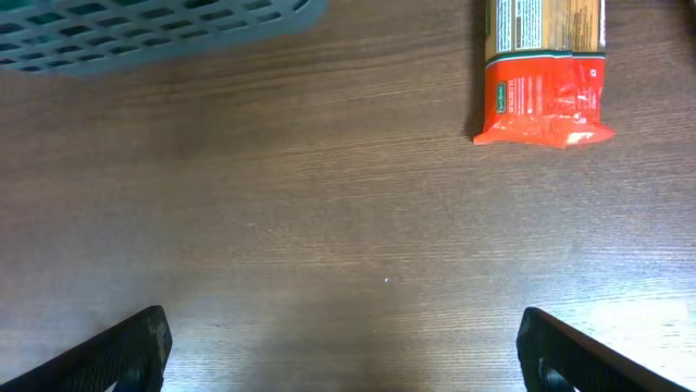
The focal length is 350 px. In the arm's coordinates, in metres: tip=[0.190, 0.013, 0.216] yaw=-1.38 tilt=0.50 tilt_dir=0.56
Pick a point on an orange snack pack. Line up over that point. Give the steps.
Orange snack pack: pixel (545, 33)
Going straight down, the gripper lands at: (395, 243)
Gap right in the image ≈ 0.116 m
Gap up in the image ≈ 0.166 m
Image right, in the arm's axes = (cos(yaw), sin(yaw)) = (cos(-1.38), sin(-1.38)) = (0.190, -0.982)
Image up, in the arm's axes = (-sin(yaw), cos(yaw)) = (0.982, 0.190)
Move = gap right × image right + gap up × image up = 0.116 × (0.190, -0.982) + 0.166 × (0.982, 0.190) = (0.185, -0.082) m
Goal = tip + move = (0.190, 0.013) + (0.185, -0.082) = (0.375, -0.069) m
Length of the move = √(0.185² + (-0.082)²) = 0.202 m
Lined up before the move (within 0.02 m)? 0.202 ≥ 0.02, so no
